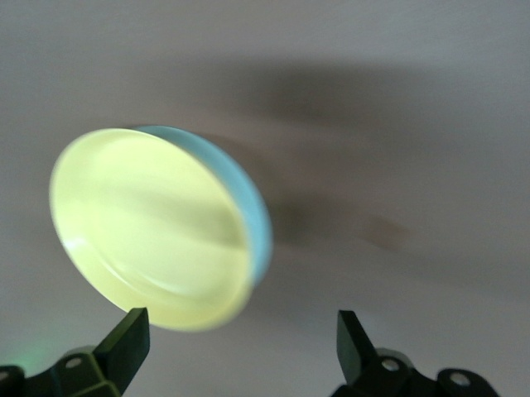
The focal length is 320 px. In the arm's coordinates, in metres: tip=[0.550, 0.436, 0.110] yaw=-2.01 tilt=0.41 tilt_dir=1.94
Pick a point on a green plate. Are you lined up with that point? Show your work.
Green plate: pixel (255, 210)
Where the gripper would land: (291, 220)
Error right in the picture ≈ -0.026 m
Error up in the picture ≈ 0.013 m
Picture right, in the arm's axes = (cos(yaw), sin(yaw)) = (cos(-2.01), sin(-2.01)) = (-0.425, -0.905)
Picture up, in the arm's axes = (-sin(yaw), cos(yaw)) = (0.905, -0.425)
Move = error right * picture right + error up * picture up = -0.026 * (-0.425, -0.905) + 0.013 * (0.905, -0.425) = (0.023, 0.018) m
Target = tip + move = (0.550, 0.436) + (0.023, 0.018) = (0.573, 0.454) m
Distance to move = sqrt(0.023^2 + 0.018^2) = 0.029 m
Lined up (within 0.02 m)? 0.029 >= 0.02, so no
